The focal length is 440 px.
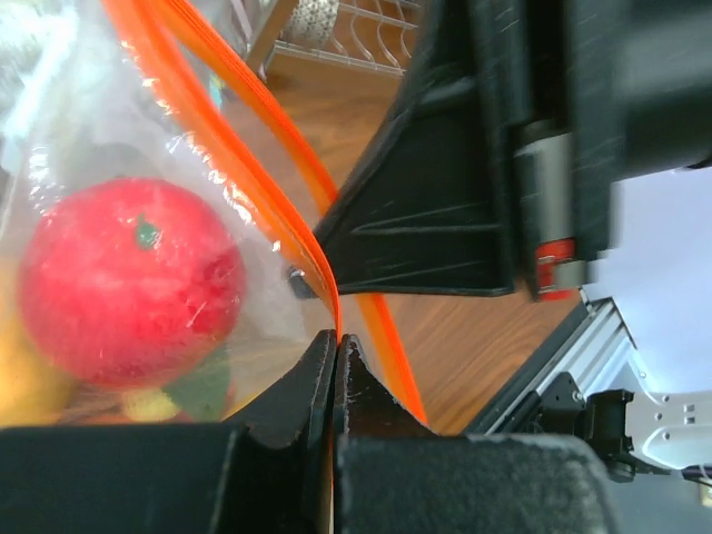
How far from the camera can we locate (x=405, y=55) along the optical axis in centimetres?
55.6

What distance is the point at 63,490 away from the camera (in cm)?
3.0

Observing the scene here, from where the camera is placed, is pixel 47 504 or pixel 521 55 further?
pixel 521 55

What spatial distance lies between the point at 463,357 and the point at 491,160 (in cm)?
43.7

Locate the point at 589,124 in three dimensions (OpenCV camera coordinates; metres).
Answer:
(0.051, -0.033, 0.097)

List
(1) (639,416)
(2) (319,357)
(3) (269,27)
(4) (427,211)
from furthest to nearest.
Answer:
1. (1) (639,416)
2. (3) (269,27)
3. (4) (427,211)
4. (2) (319,357)

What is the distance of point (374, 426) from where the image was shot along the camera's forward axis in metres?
0.073

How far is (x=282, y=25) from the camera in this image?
1.217 feet

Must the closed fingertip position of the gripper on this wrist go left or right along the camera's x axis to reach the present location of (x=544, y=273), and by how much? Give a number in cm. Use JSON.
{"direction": "right", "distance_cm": 5.9}

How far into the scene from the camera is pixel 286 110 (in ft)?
1.567

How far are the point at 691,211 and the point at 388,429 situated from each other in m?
0.702

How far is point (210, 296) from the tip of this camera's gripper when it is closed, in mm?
53

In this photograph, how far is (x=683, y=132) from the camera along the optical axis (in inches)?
4.19

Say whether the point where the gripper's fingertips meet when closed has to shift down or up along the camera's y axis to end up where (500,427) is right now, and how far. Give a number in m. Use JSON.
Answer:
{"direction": "down", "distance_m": 0.168}

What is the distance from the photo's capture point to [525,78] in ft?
0.338

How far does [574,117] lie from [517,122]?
15 millimetres

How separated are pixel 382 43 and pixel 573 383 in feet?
1.721

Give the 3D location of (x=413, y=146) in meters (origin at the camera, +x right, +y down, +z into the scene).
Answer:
(0.015, -0.037, 0.127)

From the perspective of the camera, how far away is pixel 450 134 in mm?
121

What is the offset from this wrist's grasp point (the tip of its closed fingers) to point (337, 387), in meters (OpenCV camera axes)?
(0.003, 0.001, -0.053)

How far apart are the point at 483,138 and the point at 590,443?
18.04 inches

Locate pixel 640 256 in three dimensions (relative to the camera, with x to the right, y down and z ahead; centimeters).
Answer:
(43.3, -2.2, 67.1)

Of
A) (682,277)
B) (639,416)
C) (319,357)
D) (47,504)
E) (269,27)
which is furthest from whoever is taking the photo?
(682,277)

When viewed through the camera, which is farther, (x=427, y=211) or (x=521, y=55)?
(x=427, y=211)

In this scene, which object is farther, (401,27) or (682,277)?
(682,277)

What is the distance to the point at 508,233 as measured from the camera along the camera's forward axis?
127 millimetres

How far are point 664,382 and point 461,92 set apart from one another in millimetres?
810
